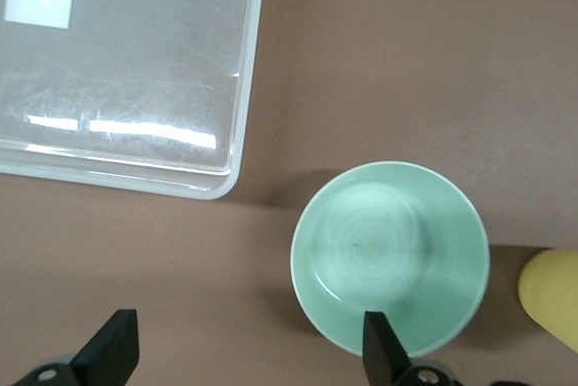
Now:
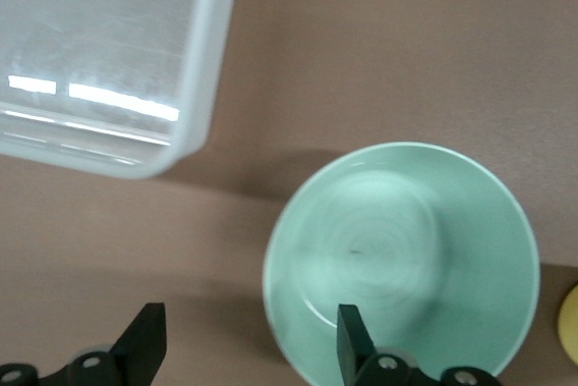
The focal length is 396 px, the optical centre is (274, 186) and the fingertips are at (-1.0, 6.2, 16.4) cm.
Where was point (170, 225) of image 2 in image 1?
[215, 234]
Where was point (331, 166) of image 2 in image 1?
[333, 181]
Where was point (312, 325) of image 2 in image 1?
[328, 302]
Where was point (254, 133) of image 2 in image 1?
[274, 160]
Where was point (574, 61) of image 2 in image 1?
[511, 89]
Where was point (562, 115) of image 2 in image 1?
[506, 130]
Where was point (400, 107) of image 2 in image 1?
[383, 133]
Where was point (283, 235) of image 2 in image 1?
[301, 236]
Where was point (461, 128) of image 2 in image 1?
[430, 146]
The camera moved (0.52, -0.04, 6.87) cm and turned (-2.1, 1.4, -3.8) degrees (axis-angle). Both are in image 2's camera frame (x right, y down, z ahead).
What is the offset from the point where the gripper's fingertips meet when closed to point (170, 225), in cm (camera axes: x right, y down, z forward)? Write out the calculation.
Match in image 1: (215, 234)
Lens distortion: small
Without the rotation = (215, 234) rotated by (2.1, -1.4, 3.8) degrees = (203, 215)
Disparity in x = 203 − 170 = 33 px
Pixels from centre = 203 − 274 = -71 px
Depth = (focal length × move right − pixels from centre × move ahead) ÷ disparity = (396 × 0.52 − (-71) × 6.87) ÷ 33 = (205.92 − (-487.77)) ÷ 33 = 693.69 ÷ 33 = 21.0 cm
Right of the camera = (x − centre x) × depth ÷ focal length = (170 − 274) × 21.0 ÷ 396 = -5.5 cm
Down from the camera = (y − centre y) × depth ÷ focal length = (225 − 186) × 21.0 ÷ 396 = 2.1 cm
From the fingertips = (right, down, depth) − fingertips = (-5.5, 2.1, 21.0) − (-1.0, 6.2, 16.4) = (-4.5, -4.1, 4.6) cm
Between the fingers? no
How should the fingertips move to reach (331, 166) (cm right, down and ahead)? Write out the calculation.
Match in image 1: (333, 181)
Lens distortion: small
Without the rotation = (333, 181) rotated by (2.1, -1.4, 3.8) degrees = (324, 170)
Disparity in x = 324 − 331 = -7 px, too small to triangulate
Depth ≈ 18.0 cm
Right of the camera = (x − centre x) × depth ÷ focal length = (331 − 274) × 18.0 ÷ 396 = 2.6 cm
Down from the camera = (y − centre y) × depth ÷ focal length = (166 − 186) × 18.0 ÷ 396 = -0.9 cm
From the fingertips = (right, down, depth) − fingertips = (2.6, -0.9, 18.0) − (-1.0, 6.2, 16.4) = (3.6, -7.1, 1.6) cm
Between the fingers? no
